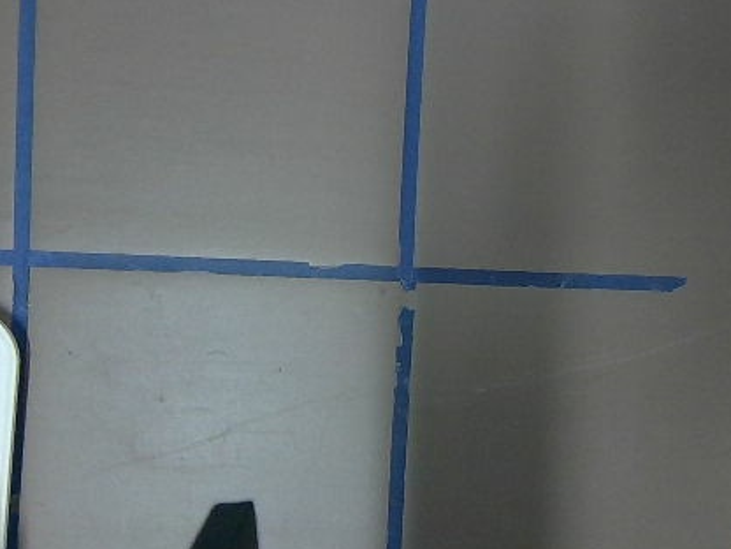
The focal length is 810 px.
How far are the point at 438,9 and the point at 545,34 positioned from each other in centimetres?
7.1

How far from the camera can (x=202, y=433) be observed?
540mm

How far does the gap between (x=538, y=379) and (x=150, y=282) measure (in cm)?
25.8

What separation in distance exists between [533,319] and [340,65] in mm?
206

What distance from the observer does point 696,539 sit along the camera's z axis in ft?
1.79

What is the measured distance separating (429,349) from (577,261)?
0.370 ft

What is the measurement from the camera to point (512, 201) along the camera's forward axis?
524 mm

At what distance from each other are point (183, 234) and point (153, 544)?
19.9 cm

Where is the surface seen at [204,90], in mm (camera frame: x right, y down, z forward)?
(-101, -116, 519)

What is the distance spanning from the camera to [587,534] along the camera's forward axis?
545 mm

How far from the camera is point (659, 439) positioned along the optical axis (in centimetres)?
53.8

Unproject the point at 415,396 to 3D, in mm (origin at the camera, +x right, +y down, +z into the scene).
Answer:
(33, 79, 537)

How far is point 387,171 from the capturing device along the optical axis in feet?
1.72

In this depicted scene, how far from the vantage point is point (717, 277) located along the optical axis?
20.76 inches

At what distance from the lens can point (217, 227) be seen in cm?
52.7

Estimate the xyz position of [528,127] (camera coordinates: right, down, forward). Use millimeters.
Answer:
(105, -95, 519)

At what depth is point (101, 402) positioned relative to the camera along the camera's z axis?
538mm

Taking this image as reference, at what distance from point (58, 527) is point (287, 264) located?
220 mm
